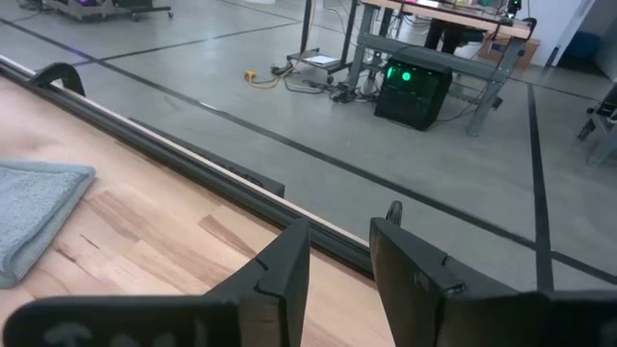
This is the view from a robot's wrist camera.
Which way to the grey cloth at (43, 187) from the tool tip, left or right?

left

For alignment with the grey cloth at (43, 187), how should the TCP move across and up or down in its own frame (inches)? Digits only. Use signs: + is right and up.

(-11.3, -2.8)

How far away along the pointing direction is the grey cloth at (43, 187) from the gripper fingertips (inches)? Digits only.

7.9

